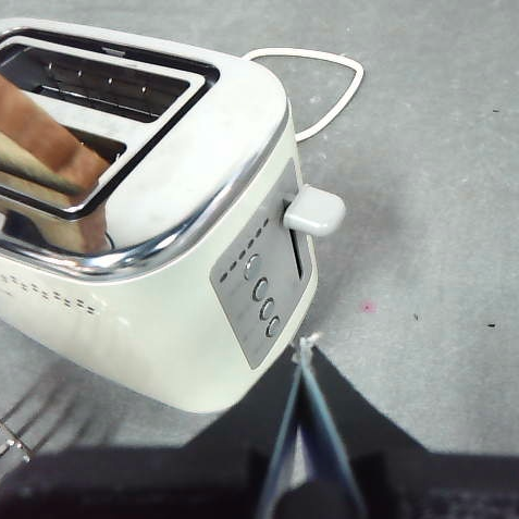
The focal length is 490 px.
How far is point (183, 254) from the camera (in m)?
0.21
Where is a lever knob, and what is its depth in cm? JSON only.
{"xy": [314, 210], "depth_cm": 26.7}
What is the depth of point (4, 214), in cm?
21.6
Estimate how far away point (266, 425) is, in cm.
8.6
